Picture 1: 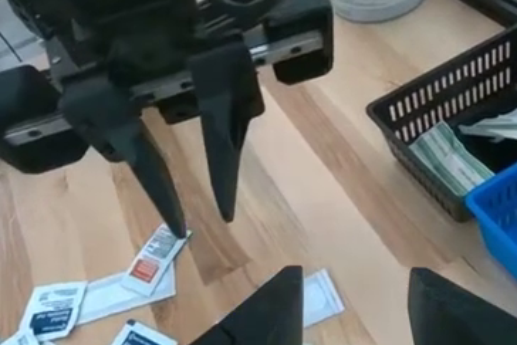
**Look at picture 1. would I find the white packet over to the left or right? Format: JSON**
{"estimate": "left"}

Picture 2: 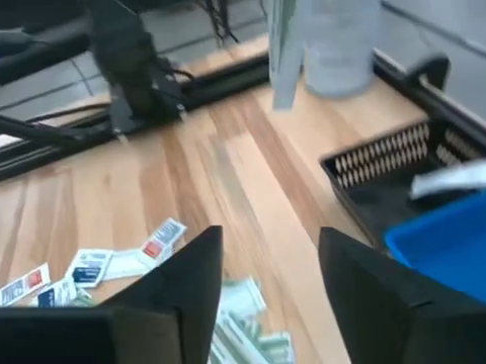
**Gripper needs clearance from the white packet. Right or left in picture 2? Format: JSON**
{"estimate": "left"}

